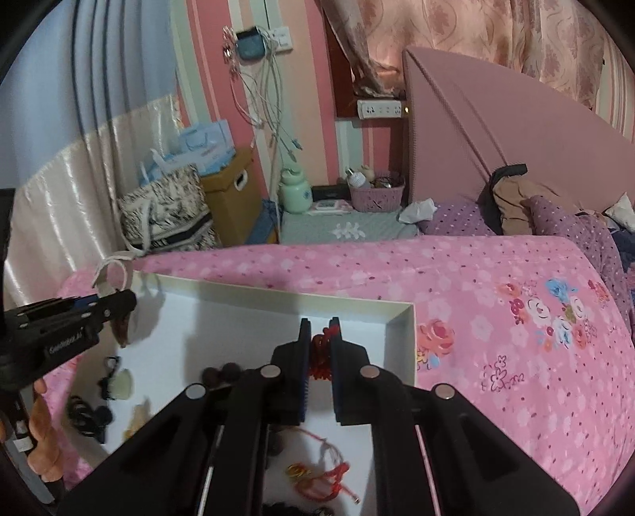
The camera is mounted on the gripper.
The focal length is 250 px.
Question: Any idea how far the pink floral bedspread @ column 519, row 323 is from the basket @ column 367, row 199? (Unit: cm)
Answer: 69.1 cm

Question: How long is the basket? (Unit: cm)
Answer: 17.7 cm

